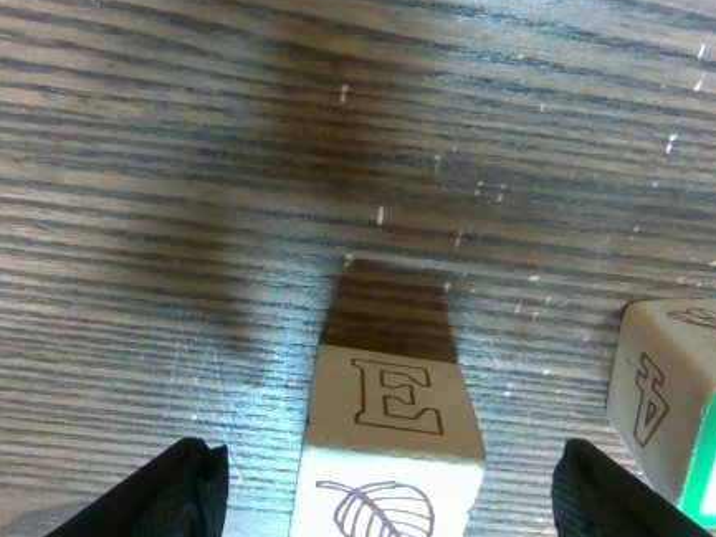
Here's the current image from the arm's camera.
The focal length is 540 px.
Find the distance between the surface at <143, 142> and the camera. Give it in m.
0.097 meters
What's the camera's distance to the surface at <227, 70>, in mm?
92 millimeters
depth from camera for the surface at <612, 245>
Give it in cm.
10.2 centimeters
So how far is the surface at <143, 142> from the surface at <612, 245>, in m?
0.090 meters
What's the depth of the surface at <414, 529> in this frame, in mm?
88 millimeters
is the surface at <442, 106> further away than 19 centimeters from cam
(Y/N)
N
